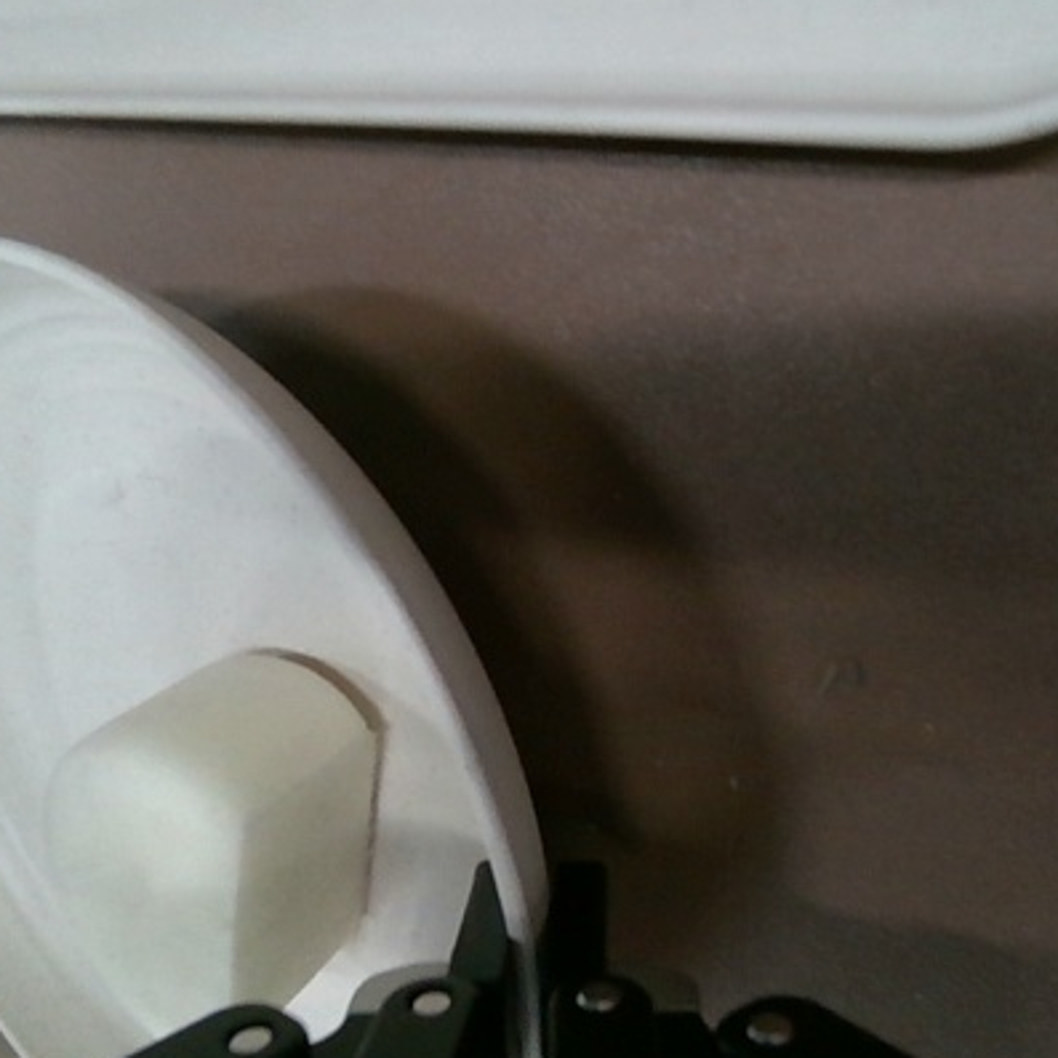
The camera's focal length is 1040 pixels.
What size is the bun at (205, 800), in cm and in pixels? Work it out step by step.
True span ≈ 5.3 cm
Edge pixels: (149, 702), (309, 979)
Span in pixels = √((309 - 149)² + (979 - 702)²) = 320 px
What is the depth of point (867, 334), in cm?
12.7
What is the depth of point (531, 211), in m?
0.151
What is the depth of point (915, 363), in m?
0.124
